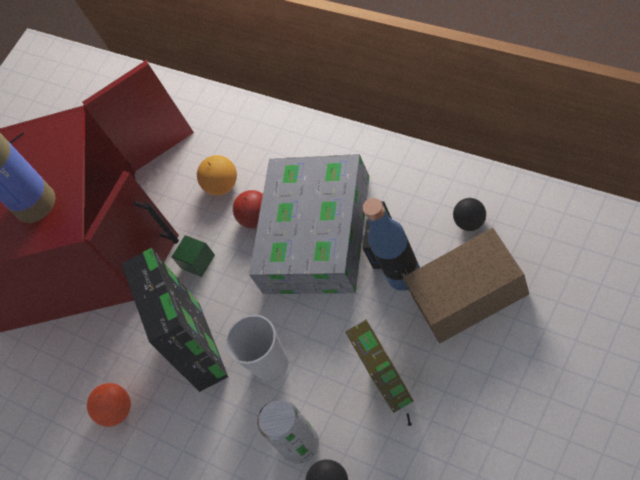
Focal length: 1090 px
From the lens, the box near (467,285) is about 1.73 meters away.
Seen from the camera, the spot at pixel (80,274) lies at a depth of 1.89 meters.
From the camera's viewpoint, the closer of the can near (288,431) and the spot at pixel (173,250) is the can near (288,431).
